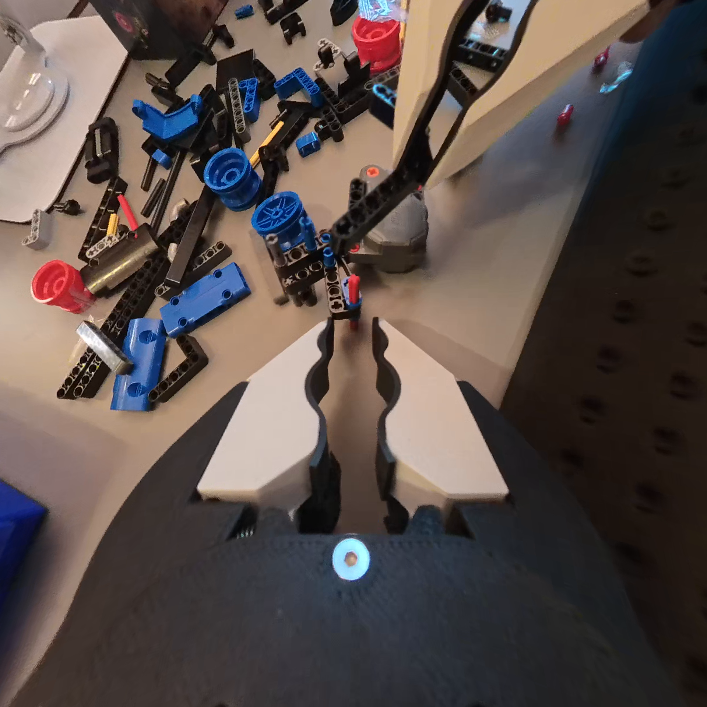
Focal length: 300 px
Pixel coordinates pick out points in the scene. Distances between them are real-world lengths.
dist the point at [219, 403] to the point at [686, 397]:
0.16 m
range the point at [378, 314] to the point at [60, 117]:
0.35 m
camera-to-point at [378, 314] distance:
0.16 m
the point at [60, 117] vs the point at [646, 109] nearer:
the point at [646, 109]
